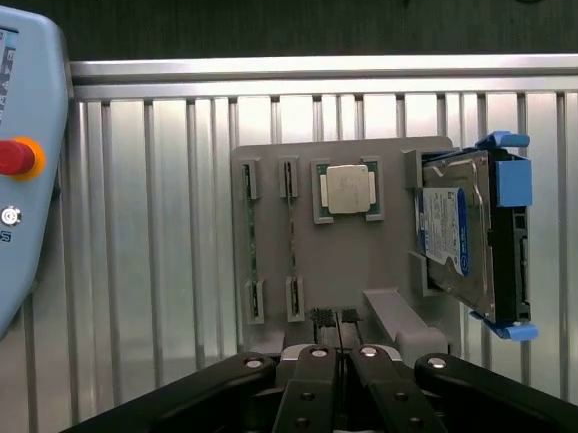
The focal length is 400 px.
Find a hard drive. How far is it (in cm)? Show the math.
Pixel: (474, 198)
Opposite edges: (474, 149), (474, 311)
Span in pixels = 311 - 149 = 162 px
Actual span: about 10.3 cm
Distance = focal length * actual span / span in pixels = 400 * 10.3 / 162 = 25.4 cm
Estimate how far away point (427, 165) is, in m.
0.326
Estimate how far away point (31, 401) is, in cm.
37.1
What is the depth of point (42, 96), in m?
0.332
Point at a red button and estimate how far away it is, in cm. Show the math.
Pixel: (16, 155)
Opposite edges: (18, 142), (18, 174)
Span in pixels = 174 - 142 = 32 px
Actual span: about 2.6 cm
Distance = focal length * actual span / span in pixels = 400 * 2.6 / 32 = 32.5 cm
